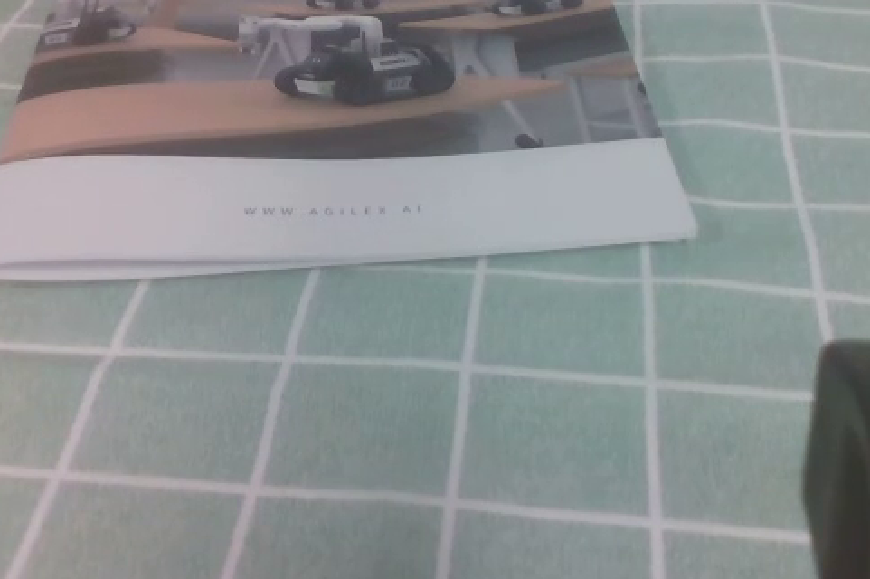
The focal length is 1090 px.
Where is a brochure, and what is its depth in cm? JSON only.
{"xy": [308, 60], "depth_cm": 39.3}
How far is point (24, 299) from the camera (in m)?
0.309
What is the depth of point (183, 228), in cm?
32.5
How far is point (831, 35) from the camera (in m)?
0.412
